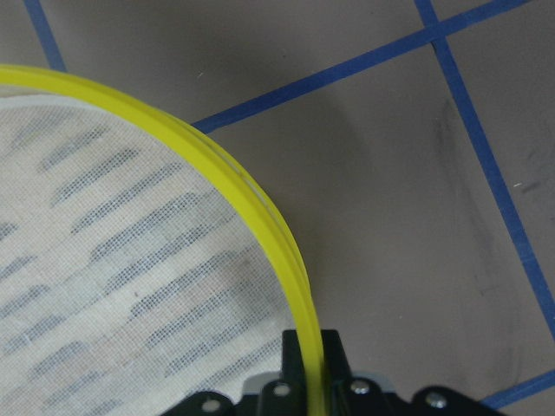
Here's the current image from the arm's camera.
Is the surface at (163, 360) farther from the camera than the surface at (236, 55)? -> No
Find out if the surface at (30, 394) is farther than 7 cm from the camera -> Yes
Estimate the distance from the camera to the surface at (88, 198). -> ~16.1 cm
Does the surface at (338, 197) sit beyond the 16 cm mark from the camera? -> Yes
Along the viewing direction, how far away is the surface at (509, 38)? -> ~26.3 cm
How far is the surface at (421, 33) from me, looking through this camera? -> ~26.4 cm
